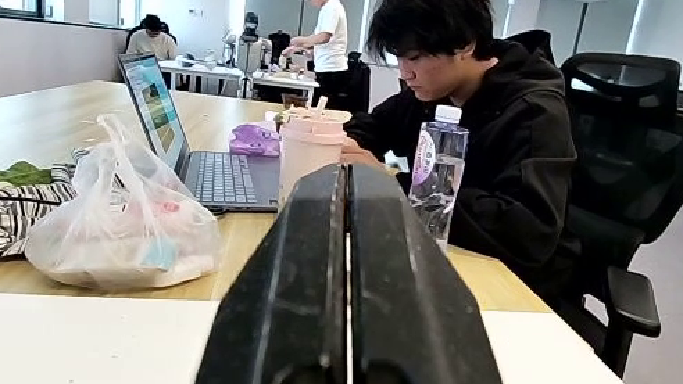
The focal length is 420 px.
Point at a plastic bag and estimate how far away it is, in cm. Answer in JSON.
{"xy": [132, 230], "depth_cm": 45.2}
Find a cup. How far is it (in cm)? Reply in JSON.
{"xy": [314, 133], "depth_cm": 55.7}
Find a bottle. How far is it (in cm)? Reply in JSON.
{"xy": [437, 168], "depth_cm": 54.4}
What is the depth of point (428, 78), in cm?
86.4
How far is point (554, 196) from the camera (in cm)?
68.9
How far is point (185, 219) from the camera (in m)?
0.517
